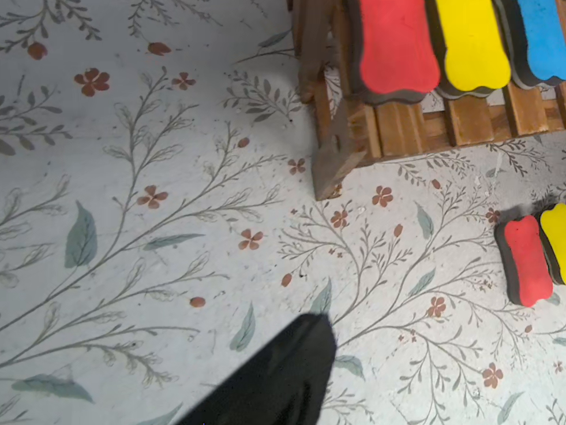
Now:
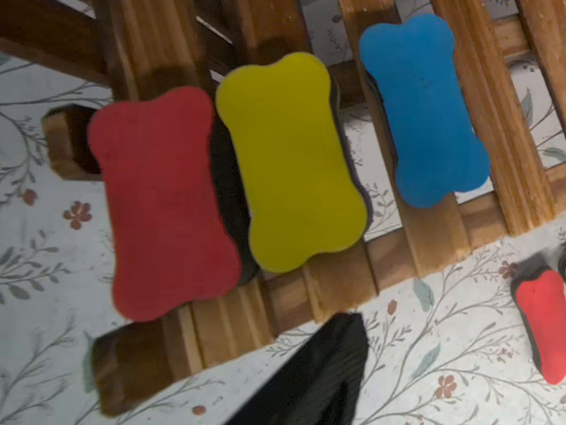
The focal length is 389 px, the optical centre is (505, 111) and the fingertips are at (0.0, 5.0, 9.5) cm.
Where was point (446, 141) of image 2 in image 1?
[552, 46]
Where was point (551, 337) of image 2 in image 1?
[527, 268]
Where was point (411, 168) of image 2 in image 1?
[535, 53]
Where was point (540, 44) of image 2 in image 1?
out of view
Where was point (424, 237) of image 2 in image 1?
[523, 111]
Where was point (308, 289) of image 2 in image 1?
[452, 122]
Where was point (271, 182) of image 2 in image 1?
[458, 32]
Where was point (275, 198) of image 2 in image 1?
[461, 42]
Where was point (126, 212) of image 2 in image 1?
[373, 18]
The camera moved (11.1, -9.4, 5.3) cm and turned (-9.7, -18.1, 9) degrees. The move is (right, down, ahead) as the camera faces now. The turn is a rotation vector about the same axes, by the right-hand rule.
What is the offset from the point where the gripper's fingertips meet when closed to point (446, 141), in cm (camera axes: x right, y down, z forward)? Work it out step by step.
Match in image 1: (552, 46)
Lens distortion: small
Without the rotation = (552, 46) rotated by (9.7, 18.1, -9) degrees = (673, -53)
Shift in x = 673 - 446 = 227 px
Pixels from centre = 673 - 505 = 168 px
Depth = (focal length * move right - pixels from centre * move ahead) / shift = (389 * 11.1 - 168 * 5.3) / 227 = (4317.9 - 890.4) / 227 = 3427.5 / 227 = 15.1 cm
Right of the camera = (x - centre x) * depth / focal length = (446 - 505) * 15.1 / 389 = -2.3 cm
Down from the camera = (y - centre y) * depth / focal length = (141 - 111) * 15.1 / 389 = 1.2 cm
From the fingertips = (right, down, depth) - fingertips = (-2.3, 1.2, 15.1) - (0.0, 5.0, 9.5) = (-2.3, -3.8, 5.6) cm
Between the fingers? no
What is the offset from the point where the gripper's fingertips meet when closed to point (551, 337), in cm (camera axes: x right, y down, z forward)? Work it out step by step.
Match in image 1: (527, 268)
Lens distortion: small
Without the rotation = (527, 268) rotated by (9.7, 18.1, -9) degrees = (673, 189)
Shift in y = 189 - 337 = -148 px
Pixels from centre = 189 - 111 = 78 px
Depth = (focal length * move down - pixels from centre * move ahead) / shift = (389 * (-9.4) - 78 * 5.3) / (-148) = (-3656.6 - 413.4) / (-148) = -4070 / (-148) = 27.5 cm
Right of the camera: about 3.3 cm
Down from the camera: about 15.0 cm
From the fingertips = (right, down, depth) - fingertips = (3.3, 15.0, 27.5) - (0.0, 5.0, 9.5) = (3.3, 10.0, 18.0) cm
Between the fingers? no
